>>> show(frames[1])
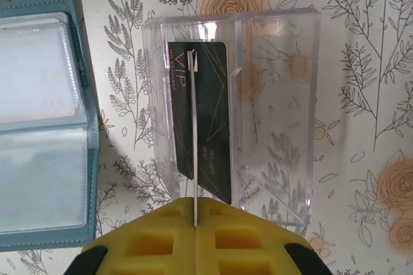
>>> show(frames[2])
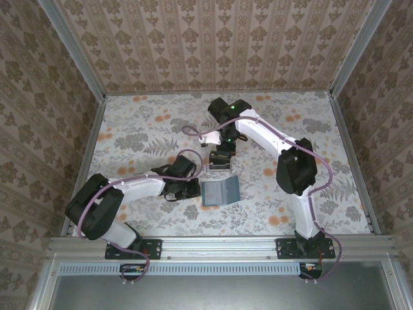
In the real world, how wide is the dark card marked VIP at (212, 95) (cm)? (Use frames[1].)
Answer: 3.0 centimeters.
